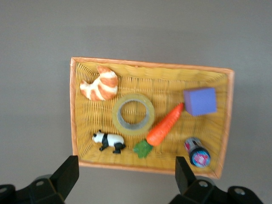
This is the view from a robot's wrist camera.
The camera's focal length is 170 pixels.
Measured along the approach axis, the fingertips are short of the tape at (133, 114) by 12.3 inches.
